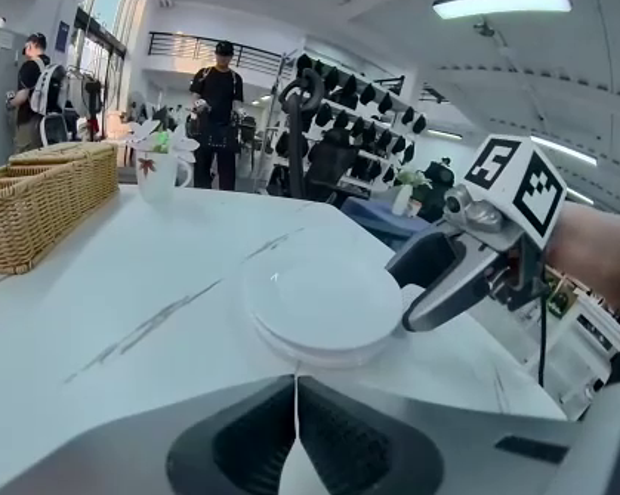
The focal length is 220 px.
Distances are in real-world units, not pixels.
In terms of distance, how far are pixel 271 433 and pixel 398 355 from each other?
0.160 metres

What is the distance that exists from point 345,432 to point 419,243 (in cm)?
21.7

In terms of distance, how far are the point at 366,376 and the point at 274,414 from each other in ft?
0.371

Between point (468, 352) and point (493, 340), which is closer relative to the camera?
point (468, 352)

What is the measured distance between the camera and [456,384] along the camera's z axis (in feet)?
0.577

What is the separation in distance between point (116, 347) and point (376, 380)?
8.15 inches

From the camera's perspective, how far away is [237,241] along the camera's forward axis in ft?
1.028

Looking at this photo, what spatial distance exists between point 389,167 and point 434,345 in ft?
10.346

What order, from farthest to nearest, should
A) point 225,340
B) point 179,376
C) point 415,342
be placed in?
1. point 415,342
2. point 225,340
3. point 179,376

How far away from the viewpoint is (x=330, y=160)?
2.146m

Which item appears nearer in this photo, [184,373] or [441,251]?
[184,373]

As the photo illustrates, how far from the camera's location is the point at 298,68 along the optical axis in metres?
2.003

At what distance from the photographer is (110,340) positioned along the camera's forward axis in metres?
0.122

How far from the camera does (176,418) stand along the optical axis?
96 mm

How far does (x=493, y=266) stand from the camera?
0.160 metres

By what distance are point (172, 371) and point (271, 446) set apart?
0.092 metres

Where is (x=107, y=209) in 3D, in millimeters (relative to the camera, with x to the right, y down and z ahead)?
(-342, -72, 293)

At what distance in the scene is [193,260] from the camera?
0.242 m

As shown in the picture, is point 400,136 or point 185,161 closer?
point 185,161

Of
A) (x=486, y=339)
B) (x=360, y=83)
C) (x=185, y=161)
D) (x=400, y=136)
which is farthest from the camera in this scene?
(x=400, y=136)

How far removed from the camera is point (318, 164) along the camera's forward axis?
221.4cm

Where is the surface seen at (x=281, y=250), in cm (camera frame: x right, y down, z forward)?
(-4.1, 0.4, 32.3)

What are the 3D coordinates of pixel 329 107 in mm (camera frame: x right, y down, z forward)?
(232, -1586, 2309)
